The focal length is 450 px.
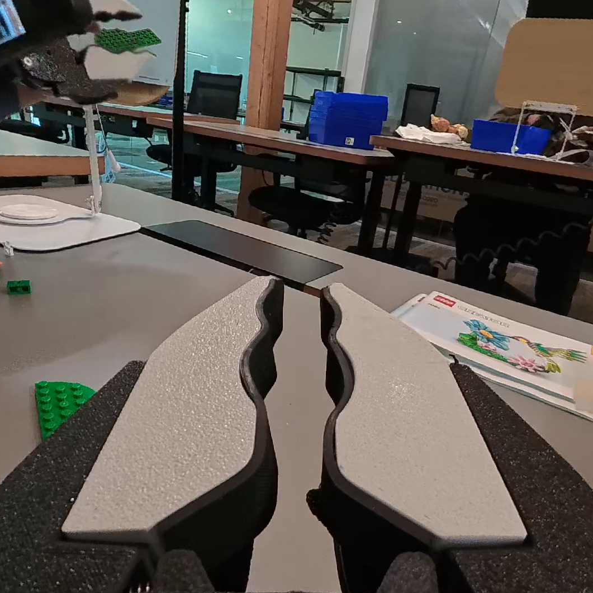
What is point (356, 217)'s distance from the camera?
251.5cm

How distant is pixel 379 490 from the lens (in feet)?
0.220

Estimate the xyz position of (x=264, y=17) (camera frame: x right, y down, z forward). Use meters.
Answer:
(-0.181, -1.646, 2.768)

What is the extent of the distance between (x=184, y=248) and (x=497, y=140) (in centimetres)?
151.5

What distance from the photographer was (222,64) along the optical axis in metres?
4.685

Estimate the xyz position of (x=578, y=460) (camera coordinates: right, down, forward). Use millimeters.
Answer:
(167, 97, 258)

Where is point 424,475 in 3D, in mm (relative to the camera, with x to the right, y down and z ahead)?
(20, 28, 69)

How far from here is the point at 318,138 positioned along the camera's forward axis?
2129 millimetres

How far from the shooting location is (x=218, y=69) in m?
4.698

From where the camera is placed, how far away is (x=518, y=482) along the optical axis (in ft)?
0.224

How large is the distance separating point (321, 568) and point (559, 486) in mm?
136

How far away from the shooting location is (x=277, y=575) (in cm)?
17.0

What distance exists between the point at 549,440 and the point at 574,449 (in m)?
0.014

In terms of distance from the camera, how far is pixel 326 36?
4.072m

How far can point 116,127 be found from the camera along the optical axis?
248.8 centimetres
